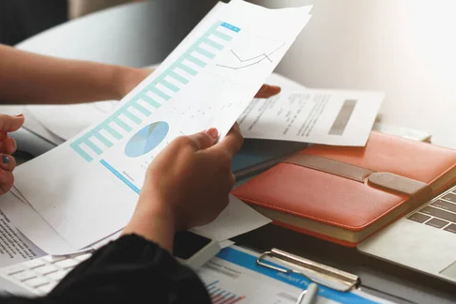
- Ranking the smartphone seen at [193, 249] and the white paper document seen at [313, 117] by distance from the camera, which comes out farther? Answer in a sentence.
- Comparing the smartphone seen at [193, 249] with the white paper document seen at [313, 117], the object at greater depth is the white paper document.
